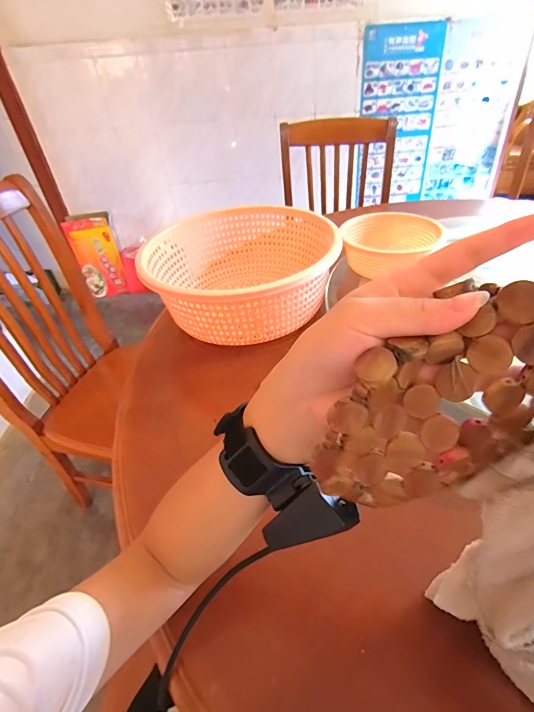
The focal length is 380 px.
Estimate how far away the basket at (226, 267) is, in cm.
64.1
